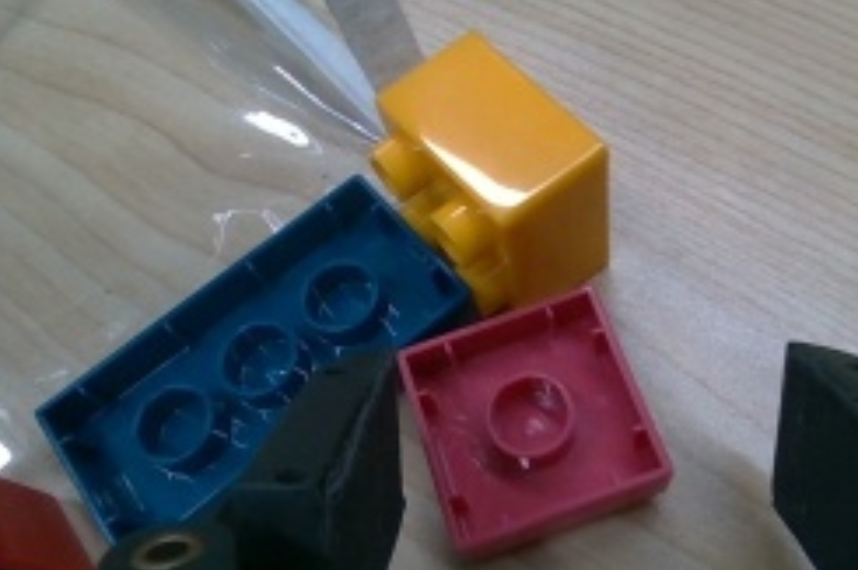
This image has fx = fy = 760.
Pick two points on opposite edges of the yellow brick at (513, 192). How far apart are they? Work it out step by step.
True size ≈ 4.2 cm
Edges: (414, 67), (584, 280)
Size in pixels = √((584 - 414)² + (280 - 67)²) = 273 px
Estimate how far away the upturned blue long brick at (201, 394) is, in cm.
11.3
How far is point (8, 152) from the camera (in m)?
0.16
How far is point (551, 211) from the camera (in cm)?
10.6
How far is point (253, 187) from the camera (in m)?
0.15
